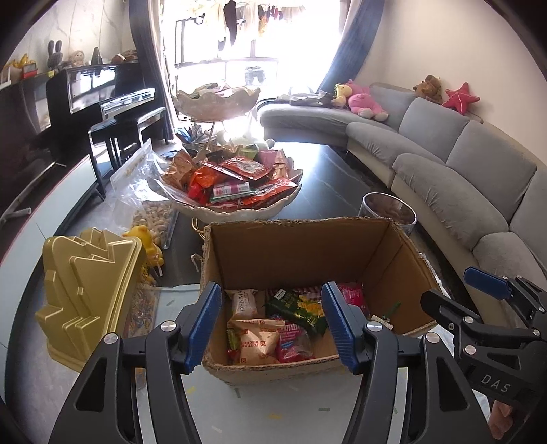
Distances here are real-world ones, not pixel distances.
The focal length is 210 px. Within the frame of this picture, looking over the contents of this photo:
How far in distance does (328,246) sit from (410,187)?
3.265ft

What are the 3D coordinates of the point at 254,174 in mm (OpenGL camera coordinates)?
(-33, 115, -404)

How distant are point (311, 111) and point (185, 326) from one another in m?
1.82

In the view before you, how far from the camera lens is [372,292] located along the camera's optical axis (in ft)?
0.95

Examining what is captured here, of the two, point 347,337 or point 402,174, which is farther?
point 402,174

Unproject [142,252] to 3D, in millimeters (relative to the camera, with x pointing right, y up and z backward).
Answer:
(-180, -29, -255)

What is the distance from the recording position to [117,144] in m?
1.40

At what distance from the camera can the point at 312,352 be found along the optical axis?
244 millimetres

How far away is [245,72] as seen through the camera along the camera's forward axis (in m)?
3.06

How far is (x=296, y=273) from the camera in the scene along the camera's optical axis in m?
0.29

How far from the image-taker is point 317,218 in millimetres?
484

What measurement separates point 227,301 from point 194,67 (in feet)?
13.64

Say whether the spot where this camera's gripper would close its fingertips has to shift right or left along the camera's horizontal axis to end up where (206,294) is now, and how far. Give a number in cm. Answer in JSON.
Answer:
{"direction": "left", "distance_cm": 3.2}

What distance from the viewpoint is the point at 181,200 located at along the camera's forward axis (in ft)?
1.04

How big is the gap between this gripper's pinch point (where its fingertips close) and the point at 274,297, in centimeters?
15.0

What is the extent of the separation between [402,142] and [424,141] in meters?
0.40

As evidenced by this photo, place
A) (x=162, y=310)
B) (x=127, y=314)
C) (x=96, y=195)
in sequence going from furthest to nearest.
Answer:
1. (x=96, y=195)
2. (x=162, y=310)
3. (x=127, y=314)

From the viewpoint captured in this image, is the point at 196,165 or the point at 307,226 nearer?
the point at 307,226

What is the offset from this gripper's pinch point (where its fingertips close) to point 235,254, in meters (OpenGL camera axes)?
(-0.042, 0.009, -0.115)

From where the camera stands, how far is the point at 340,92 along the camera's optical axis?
1879 mm

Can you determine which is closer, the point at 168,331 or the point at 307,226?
the point at 168,331

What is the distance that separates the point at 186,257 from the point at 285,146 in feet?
2.16

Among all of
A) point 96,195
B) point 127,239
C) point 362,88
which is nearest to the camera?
point 127,239

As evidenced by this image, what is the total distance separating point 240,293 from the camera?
0.914 ft

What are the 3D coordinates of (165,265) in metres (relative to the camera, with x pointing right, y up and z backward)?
(-0.198, -0.062, -0.359)

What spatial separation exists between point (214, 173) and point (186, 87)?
153.49 inches

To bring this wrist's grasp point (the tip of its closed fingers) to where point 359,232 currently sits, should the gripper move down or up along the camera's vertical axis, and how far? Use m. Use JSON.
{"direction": "up", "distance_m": 0.035}
